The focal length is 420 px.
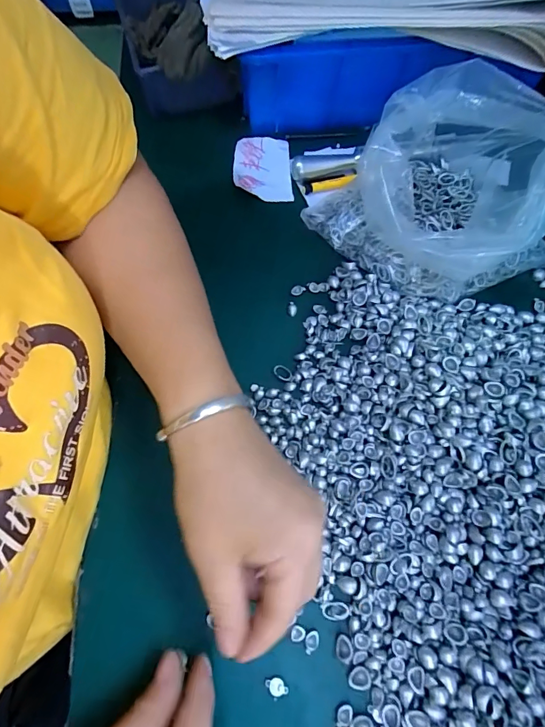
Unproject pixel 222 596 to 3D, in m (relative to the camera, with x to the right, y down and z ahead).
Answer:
(-0.024, 0.109, 0.207)

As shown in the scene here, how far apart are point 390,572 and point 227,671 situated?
0.358ft

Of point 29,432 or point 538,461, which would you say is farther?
point 538,461

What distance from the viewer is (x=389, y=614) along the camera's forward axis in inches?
10.15

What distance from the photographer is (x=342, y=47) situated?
1.029 ft

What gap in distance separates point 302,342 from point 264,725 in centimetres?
22.9

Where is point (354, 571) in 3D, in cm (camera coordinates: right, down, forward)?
(5.0, 12.4, 26.6)

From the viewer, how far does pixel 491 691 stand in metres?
0.236

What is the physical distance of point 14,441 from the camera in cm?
18.0

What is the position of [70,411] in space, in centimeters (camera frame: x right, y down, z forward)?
(-9.8, 2.1, 20.0)

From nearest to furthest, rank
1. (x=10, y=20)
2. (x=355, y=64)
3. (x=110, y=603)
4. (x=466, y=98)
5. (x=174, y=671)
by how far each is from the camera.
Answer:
(x=10, y=20) → (x=174, y=671) → (x=110, y=603) → (x=466, y=98) → (x=355, y=64)

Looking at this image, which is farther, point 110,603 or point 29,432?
point 110,603

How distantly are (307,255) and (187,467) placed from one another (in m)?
0.217

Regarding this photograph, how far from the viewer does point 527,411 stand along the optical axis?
28.8 centimetres

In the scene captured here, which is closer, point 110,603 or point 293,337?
point 110,603

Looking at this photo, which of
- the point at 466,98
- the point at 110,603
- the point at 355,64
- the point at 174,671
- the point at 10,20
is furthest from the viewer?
the point at 355,64

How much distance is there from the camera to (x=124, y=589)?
10.34 inches

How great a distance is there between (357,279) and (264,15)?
0.215 m

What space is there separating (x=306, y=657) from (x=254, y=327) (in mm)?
213

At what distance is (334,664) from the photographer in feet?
0.829

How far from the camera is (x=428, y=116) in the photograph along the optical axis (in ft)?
1.024

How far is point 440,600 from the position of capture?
25.8 cm

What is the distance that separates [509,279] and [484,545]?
7.86 inches
